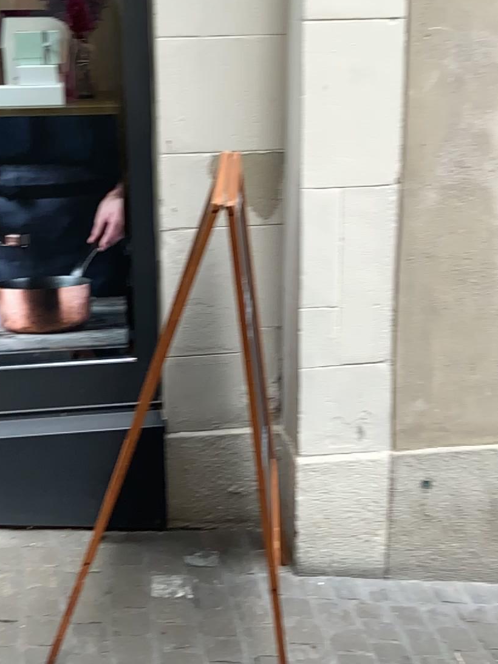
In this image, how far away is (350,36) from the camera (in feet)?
7.74

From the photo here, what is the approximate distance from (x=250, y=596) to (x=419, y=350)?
79 centimetres

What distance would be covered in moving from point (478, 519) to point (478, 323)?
1.91 feet

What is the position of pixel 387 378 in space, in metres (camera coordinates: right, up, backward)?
(0.37, -0.12, -2.60)

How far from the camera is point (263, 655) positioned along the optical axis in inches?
92.3

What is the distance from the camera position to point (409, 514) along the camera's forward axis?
2.75 metres

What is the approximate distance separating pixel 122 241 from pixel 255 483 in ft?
2.48

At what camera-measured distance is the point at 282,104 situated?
8.38 feet

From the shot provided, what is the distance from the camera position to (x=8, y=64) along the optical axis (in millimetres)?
2862

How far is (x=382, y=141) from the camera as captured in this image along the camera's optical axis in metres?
2.41

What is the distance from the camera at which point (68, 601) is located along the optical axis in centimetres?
236

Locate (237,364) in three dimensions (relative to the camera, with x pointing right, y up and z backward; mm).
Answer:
(-35, -90, -2716)

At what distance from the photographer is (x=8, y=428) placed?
8.93ft

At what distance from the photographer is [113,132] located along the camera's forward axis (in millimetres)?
2554

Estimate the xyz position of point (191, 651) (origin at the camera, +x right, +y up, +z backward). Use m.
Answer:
(-0.14, -0.76, -2.34)
